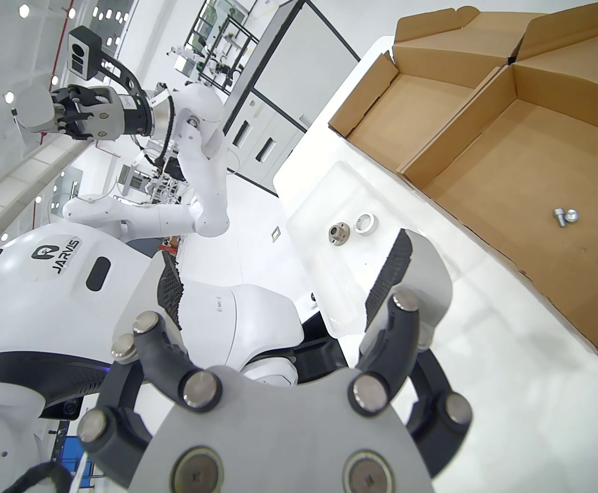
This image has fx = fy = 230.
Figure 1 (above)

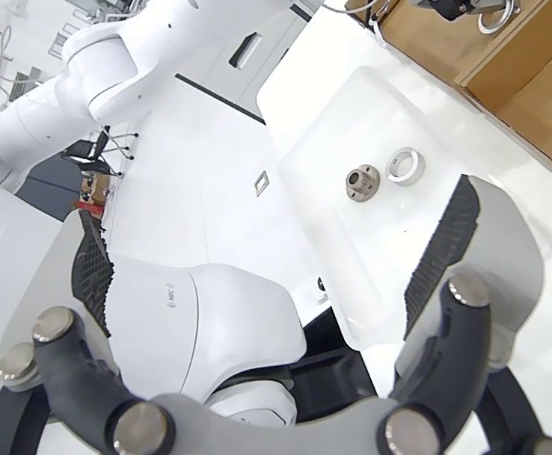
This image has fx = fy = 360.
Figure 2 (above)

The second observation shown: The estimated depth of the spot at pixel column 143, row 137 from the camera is 474 centimeters.
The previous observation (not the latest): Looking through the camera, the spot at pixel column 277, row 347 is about 51 centimeters away.
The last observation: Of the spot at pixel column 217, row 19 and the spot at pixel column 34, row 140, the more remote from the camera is the spot at pixel column 34, row 140.
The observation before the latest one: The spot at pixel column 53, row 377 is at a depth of 29 centimeters.
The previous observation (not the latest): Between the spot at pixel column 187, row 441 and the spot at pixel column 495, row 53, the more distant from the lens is the spot at pixel column 495, row 53.
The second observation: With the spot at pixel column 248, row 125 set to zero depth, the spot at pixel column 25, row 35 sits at 299 centimeters.
